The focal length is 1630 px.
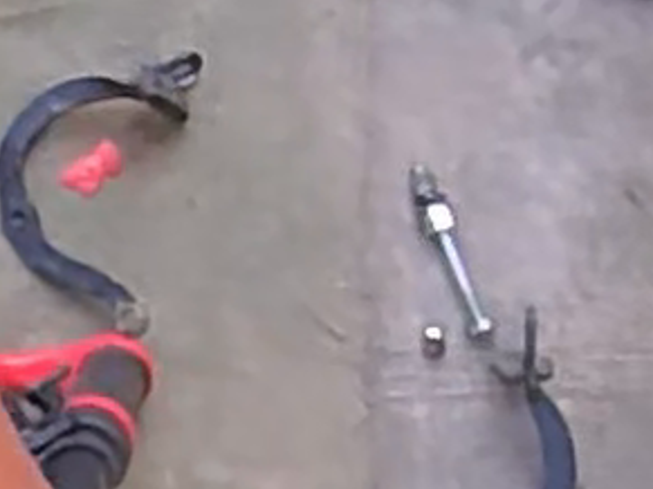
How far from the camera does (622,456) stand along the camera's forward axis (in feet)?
2.347

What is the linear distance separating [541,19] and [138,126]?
19.2 cm

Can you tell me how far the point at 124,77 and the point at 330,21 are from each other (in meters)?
0.099

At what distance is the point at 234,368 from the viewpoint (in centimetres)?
70.9

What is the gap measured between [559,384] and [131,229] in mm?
200

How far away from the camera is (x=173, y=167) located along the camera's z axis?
727 millimetres

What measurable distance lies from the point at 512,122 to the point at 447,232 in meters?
0.060

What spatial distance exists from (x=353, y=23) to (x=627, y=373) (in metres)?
0.200

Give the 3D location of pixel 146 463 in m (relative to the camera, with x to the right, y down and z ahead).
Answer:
(-0.077, 0.094, 0.696)

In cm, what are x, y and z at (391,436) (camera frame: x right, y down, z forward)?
(2.8, 8.4, 71.2)

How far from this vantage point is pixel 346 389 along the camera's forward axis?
714 millimetres

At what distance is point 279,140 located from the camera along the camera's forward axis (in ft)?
2.408

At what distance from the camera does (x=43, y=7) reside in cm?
74.6

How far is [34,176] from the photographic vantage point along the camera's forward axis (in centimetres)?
71.8

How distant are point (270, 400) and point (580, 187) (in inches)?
6.66

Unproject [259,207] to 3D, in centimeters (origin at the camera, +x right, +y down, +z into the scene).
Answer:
(-3.0, -1.6, 72.4)

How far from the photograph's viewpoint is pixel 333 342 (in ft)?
2.351

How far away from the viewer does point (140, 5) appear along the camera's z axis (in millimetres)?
751
